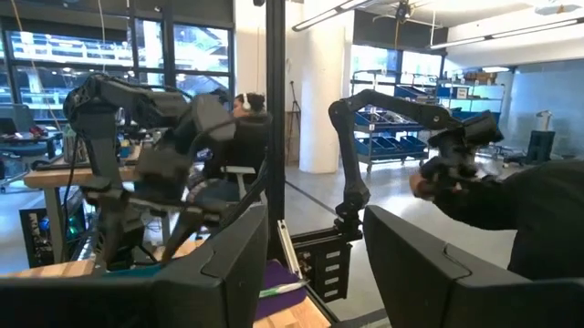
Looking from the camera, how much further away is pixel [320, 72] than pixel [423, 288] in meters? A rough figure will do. ~4.7m
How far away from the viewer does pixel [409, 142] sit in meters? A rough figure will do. ~5.4m
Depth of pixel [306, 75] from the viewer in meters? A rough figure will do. ~4.8m
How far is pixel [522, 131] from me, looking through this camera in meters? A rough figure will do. ~5.1m
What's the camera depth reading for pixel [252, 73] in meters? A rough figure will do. ~4.7m
